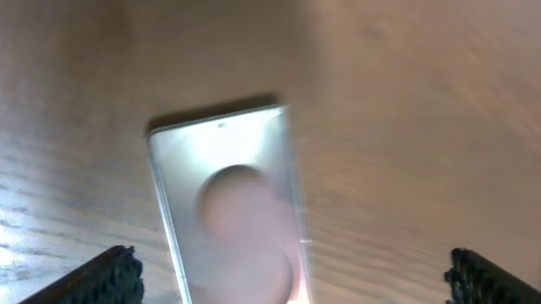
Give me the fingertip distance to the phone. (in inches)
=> about 4.8 inches
